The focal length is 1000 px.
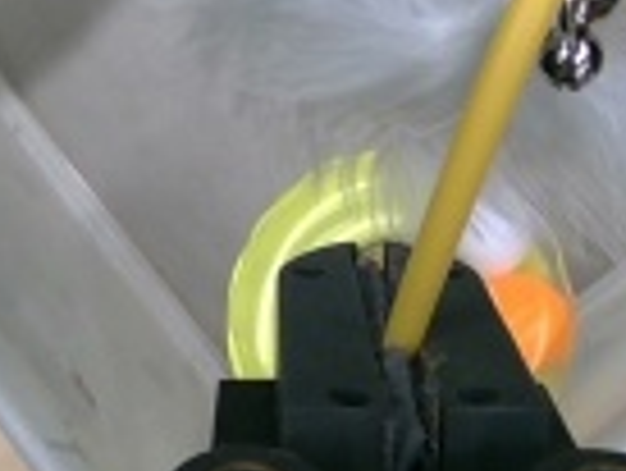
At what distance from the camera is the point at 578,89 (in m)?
0.389

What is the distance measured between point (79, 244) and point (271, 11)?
12.1 cm

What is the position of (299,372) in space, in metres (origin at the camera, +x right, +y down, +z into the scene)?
(-0.001, 0.013, 0.094)

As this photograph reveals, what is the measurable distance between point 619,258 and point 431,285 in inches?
11.63

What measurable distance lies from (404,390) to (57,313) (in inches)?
8.22

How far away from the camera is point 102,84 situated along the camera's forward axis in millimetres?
410

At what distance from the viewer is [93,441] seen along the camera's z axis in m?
0.242

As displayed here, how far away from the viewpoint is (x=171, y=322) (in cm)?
40.0

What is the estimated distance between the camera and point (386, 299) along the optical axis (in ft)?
0.429

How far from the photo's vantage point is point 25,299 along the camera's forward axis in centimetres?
27.1

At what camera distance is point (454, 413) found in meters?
0.086

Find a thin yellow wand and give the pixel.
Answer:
[504, 75]

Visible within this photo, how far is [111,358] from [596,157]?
0.662ft

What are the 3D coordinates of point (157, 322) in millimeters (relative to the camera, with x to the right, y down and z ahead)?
(-62, 35, 392)

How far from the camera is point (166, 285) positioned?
1.330 ft
